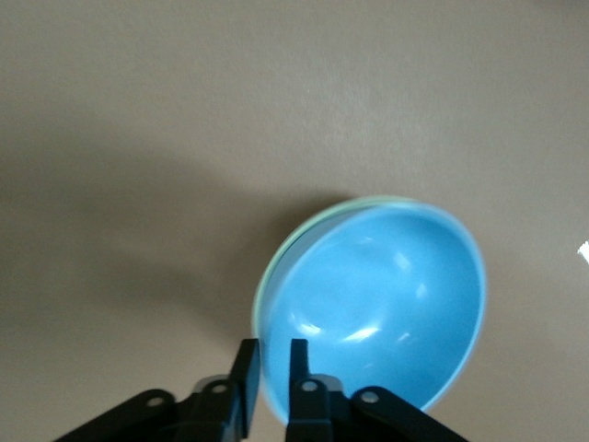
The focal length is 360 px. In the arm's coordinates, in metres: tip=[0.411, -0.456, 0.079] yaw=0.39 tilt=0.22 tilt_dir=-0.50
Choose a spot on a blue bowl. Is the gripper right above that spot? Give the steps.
Blue bowl: at (377, 281)
Going straight down, the gripper lands at: (274, 355)
Offset right in the picture ≈ 0.074 m
Offset up in the picture ≈ 0.005 m
Picture right, in the arm's axes = (cos(yaw), sin(yaw)) = (cos(0.39), sin(0.39)) = (0.925, 0.380)
Picture up, in the arm's axes = (-sin(yaw), cos(yaw)) = (-0.380, 0.925)
Move = offset right × picture right + offset up × picture up = 0.074 × (0.925, 0.380) + 0.005 × (-0.380, 0.925) = (0.067, 0.033) m
Goal = tip + move = (0.411, -0.456) + (0.067, 0.033) = (0.478, -0.423) m
Length of the move = √(0.067² + 0.033²) = 0.075 m
Lined up (within 0.02 m)? 0.075 ≥ 0.02, so no
